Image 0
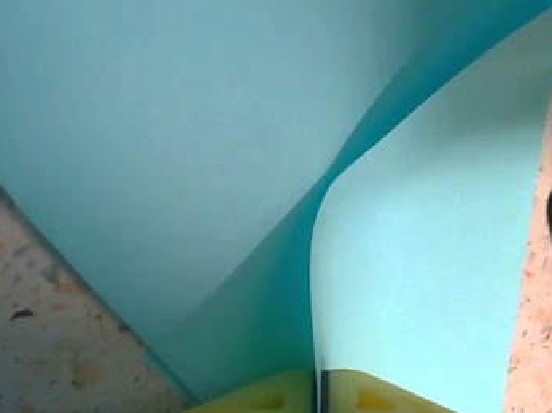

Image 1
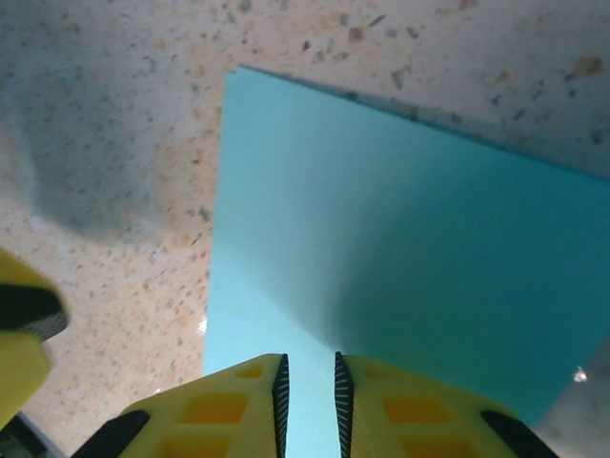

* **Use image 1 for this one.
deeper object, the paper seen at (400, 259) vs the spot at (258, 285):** spot at (258, 285)
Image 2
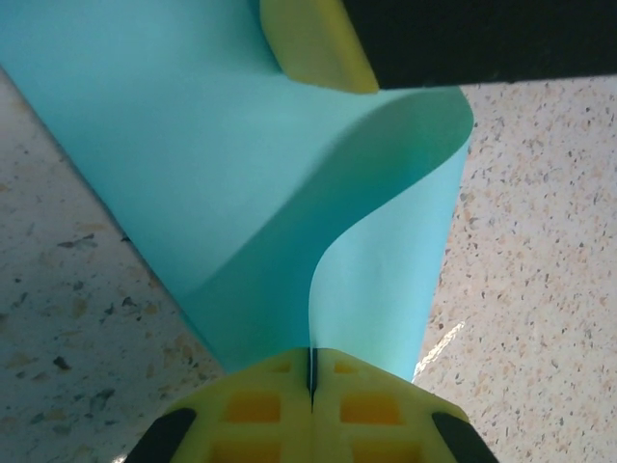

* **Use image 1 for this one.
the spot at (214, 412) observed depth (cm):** 7.0
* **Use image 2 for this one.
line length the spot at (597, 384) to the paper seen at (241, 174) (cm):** 19.9
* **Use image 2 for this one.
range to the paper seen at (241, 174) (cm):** 9.1
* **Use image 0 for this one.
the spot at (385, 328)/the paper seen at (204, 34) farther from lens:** spot at (385, 328)
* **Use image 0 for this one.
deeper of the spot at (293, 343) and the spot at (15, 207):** spot at (293, 343)
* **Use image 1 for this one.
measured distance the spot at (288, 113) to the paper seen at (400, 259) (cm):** 4.3
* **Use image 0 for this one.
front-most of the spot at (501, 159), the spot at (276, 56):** spot at (276, 56)
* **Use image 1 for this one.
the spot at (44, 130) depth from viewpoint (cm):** 14.8
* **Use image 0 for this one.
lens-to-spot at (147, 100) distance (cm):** 7.7
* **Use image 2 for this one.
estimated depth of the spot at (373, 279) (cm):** 10.8
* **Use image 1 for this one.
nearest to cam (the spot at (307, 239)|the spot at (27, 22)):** spot at (307, 239)
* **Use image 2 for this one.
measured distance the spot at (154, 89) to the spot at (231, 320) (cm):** 5.6
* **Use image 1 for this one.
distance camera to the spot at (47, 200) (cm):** 16.7
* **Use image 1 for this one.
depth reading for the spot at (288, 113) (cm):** 8.9
